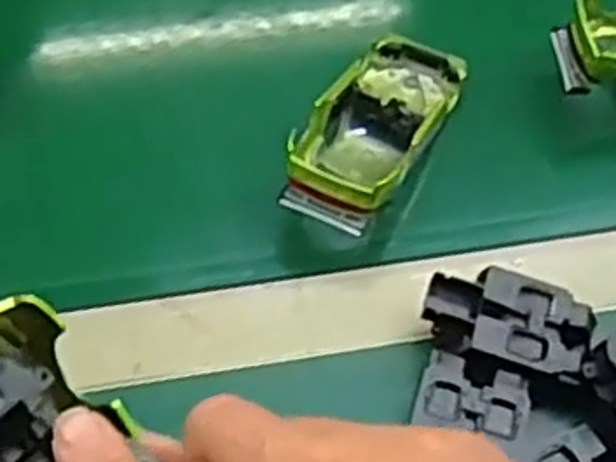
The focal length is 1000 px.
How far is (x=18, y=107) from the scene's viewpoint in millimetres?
533

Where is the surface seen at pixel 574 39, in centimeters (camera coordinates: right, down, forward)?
(13.4, -9.6, 51.4)

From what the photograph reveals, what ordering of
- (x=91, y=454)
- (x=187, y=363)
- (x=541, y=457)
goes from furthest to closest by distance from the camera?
(x=187, y=363)
(x=541, y=457)
(x=91, y=454)

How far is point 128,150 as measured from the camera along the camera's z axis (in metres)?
0.53

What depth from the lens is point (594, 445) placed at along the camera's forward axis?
39.8cm

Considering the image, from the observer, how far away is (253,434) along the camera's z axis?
0.22 metres

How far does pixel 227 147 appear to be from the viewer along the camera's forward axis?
1.715 ft

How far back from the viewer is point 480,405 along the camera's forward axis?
0.40 metres

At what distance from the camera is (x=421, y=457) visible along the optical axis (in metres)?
0.21

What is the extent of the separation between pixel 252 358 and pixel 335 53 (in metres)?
0.18

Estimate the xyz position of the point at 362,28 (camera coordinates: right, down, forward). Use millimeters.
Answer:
(29, -109, 546)

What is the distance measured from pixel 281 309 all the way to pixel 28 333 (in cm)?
19.0

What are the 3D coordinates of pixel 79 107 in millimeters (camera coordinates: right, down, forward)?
(-123, -67, 532)

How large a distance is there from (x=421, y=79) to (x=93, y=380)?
24.1 cm

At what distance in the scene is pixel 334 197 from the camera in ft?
1.47

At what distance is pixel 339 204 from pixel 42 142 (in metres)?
0.18

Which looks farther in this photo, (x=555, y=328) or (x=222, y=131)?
(x=222, y=131)

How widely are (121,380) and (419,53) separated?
9.61 inches

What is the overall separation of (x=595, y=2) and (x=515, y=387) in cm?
22.0

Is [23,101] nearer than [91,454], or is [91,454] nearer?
[91,454]

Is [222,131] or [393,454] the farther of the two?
[222,131]

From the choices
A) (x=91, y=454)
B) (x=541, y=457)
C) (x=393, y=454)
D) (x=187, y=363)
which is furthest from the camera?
(x=187, y=363)

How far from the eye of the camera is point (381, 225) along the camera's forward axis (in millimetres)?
507
